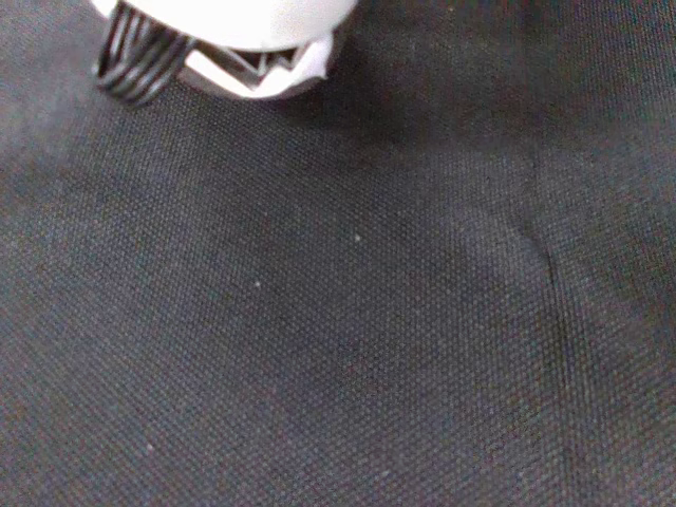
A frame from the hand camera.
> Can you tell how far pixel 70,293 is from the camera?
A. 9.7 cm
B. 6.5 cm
A. 9.7 cm
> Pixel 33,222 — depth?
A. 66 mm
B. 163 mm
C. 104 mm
C. 104 mm
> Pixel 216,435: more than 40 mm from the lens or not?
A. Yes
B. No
A. Yes
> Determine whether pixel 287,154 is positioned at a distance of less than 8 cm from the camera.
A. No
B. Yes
A. No
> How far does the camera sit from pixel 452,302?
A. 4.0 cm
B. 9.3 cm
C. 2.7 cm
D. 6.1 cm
B. 9.3 cm
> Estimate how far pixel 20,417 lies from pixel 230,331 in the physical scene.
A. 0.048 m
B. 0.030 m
B. 0.030 m
